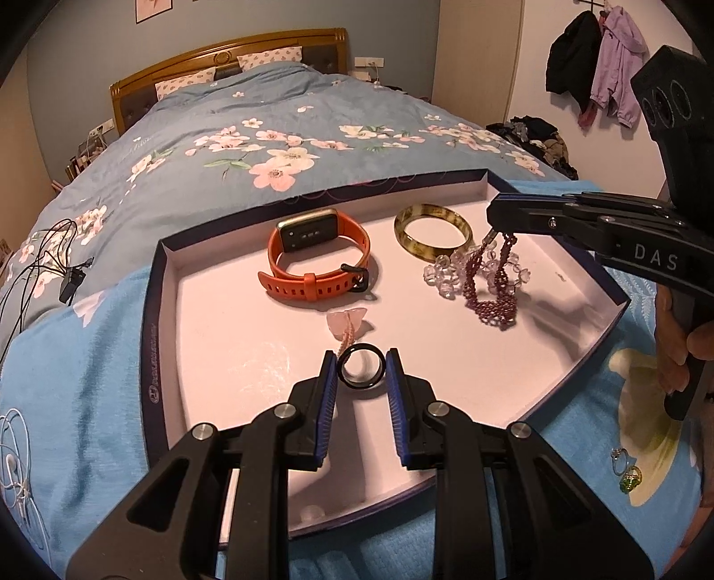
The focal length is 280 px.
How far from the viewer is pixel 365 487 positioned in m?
0.096

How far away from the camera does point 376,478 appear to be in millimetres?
100

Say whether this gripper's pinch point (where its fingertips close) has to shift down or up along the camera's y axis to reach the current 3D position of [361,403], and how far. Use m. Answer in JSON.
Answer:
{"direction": "down", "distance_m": 0.020}

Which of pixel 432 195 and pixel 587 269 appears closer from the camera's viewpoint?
pixel 587 269

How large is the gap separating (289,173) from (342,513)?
0.414m

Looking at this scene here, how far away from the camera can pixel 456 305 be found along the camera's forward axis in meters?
0.163

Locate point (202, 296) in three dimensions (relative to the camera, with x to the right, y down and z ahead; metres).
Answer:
(-0.104, 0.005, 0.161)

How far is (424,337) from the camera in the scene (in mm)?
148

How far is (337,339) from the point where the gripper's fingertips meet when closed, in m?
0.020

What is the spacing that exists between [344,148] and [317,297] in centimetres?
44.8

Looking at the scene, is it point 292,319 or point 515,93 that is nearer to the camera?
point 292,319

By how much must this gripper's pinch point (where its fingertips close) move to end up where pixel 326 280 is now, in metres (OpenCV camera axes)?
(-0.018, -0.039, 0.019)

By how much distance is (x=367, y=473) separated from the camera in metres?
0.101

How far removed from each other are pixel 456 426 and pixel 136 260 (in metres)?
0.384

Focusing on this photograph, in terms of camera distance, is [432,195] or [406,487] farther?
[432,195]

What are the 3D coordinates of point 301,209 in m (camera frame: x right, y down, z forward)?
(-0.042, -0.057, 0.190)

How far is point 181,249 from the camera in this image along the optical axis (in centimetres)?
16.5

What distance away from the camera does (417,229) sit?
0.689 ft

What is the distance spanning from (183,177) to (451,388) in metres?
0.469

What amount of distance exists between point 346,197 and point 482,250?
10.5cm

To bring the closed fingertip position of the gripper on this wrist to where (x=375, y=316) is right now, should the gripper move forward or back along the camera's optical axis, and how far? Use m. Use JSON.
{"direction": "forward", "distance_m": 0.026}

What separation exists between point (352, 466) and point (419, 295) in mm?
106

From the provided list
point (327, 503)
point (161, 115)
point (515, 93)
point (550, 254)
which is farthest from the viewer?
point (515, 93)

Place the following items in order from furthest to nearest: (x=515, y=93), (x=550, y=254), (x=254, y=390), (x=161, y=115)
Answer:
(x=515, y=93) > (x=161, y=115) > (x=550, y=254) > (x=254, y=390)

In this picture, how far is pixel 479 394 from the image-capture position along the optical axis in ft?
0.412

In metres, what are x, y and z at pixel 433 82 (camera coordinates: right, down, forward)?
(0.673, -1.869, 1.924)

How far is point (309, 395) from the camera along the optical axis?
0.089 metres
